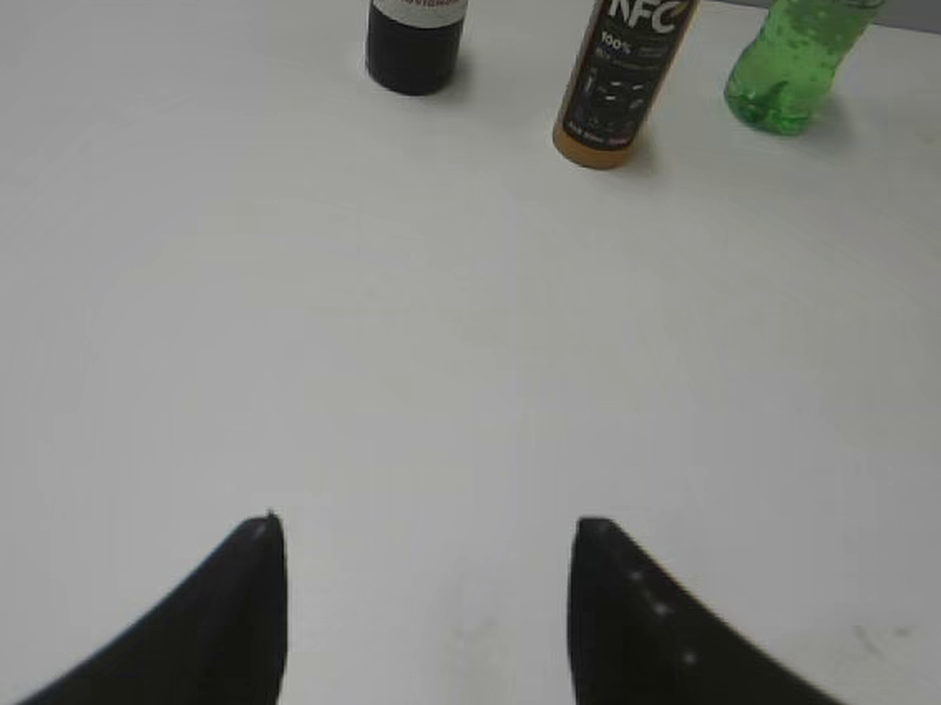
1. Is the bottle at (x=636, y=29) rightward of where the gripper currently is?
Yes
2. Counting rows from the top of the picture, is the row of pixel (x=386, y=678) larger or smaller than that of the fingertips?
The row number is larger for pixel (x=386, y=678).
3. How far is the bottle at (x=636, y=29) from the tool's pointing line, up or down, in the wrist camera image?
The bottle at (x=636, y=29) is 0.086 m up.
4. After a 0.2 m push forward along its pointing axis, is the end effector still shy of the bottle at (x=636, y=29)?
Yes
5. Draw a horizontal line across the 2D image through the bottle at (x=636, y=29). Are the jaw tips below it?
Yes.
